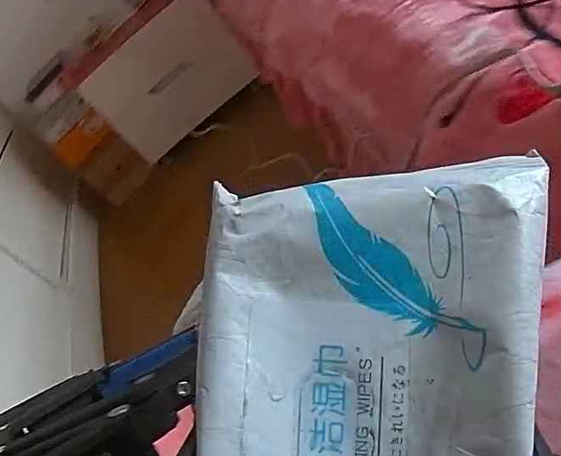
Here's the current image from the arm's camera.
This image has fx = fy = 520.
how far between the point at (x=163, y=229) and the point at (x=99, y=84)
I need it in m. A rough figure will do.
0.52 m

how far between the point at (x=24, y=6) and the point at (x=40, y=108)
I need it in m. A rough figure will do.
0.46 m

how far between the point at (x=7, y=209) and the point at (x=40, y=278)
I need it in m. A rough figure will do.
0.27 m

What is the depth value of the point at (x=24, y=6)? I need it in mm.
1686 mm

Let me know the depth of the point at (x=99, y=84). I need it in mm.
1576 mm

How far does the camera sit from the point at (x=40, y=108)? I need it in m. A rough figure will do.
1.65 m

